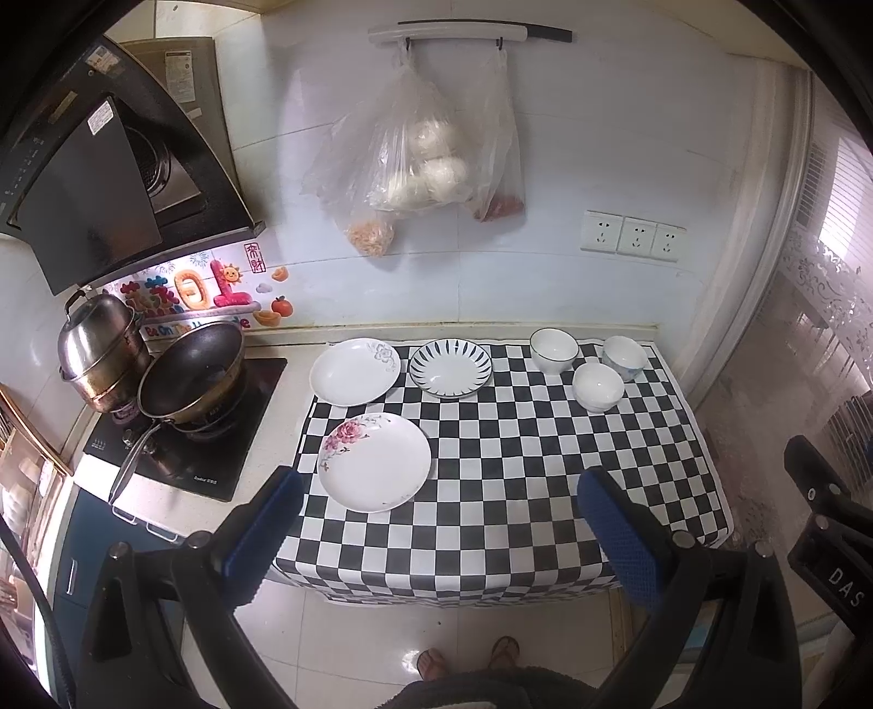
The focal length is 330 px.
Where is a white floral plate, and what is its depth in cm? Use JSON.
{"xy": [374, 461], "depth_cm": 58.1}
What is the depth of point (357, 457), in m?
0.587
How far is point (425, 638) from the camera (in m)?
0.898
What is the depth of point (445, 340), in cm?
78.7
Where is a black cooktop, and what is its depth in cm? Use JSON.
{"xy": [207, 468], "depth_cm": 56.6}
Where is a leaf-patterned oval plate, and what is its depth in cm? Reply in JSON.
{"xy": [450, 367], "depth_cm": 75.2}
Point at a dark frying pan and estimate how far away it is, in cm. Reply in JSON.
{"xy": [198, 370], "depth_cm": 70.3}
